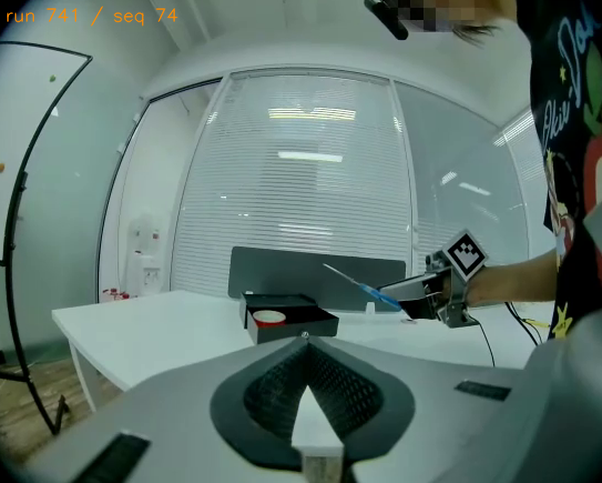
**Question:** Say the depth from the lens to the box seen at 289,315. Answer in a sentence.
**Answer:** The estimated depth of the box seen at 289,315 from the camera is 498 millimeters.

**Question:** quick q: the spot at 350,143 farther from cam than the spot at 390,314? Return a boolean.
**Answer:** True

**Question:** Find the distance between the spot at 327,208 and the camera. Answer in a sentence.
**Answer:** Along the camera's viewing axis, the spot at 327,208 is 776 millimeters out.

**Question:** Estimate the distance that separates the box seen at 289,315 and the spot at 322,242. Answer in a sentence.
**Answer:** The segment joining the box seen at 289,315 and the spot at 322,242 has a length of 367 millimeters.

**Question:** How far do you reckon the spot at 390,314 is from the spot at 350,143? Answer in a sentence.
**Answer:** As the crow flies, the spot at 390,314 to the spot at 350,143 is 895 millimeters.

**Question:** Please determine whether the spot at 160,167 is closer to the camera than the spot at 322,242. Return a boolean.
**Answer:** False

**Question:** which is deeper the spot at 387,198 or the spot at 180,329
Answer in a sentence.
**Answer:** Given the spot at 387,198 and the spot at 180,329, the farther one from the lens is the spot at 387,198.

